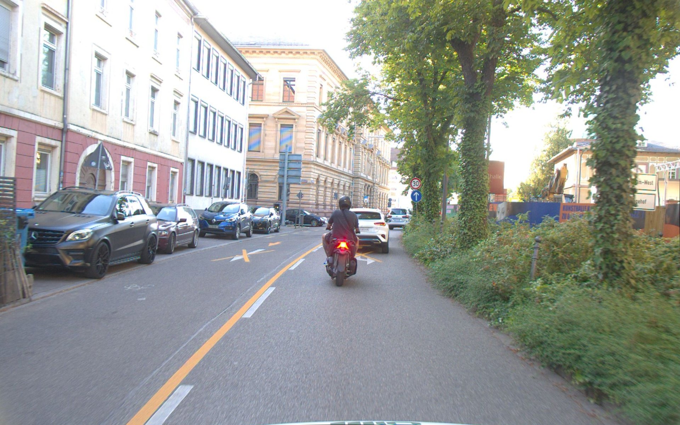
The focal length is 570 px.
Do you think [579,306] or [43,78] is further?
[43,78]

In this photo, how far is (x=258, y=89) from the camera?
5858cm

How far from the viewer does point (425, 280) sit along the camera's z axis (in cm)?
1211

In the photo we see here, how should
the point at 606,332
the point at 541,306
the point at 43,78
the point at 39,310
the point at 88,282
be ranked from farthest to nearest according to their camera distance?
the point at 43,78, the point at 88,282, the point at 39,310, the point at 541,306, the point at 606,332

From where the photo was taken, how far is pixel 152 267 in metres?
13.5

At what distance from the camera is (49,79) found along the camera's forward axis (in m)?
18.6

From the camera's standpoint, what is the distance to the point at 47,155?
61.6 ft

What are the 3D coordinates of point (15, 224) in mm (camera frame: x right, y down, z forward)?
(-4851, 215, 8395)

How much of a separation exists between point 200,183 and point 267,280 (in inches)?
986

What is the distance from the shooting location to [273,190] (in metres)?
57.7

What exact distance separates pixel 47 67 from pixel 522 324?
17720 millimetres

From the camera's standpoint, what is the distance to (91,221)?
445 inches

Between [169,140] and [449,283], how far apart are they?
2242 cm

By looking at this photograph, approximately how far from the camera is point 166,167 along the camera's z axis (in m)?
29.1

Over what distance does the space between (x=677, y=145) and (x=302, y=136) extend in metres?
48.9

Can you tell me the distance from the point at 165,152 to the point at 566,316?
26.2 m

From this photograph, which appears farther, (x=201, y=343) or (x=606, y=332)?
(x=201, y=343)

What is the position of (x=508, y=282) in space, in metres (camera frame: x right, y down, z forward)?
(2.25, 0.97, 7.91)

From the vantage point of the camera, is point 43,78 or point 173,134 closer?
point 43,78

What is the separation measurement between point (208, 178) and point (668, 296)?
3378cm

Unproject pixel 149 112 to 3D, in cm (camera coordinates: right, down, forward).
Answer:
(-904, -425, 2635)

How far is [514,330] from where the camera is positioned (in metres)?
6.95

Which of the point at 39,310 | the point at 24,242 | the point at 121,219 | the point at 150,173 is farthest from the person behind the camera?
the point at 150,173
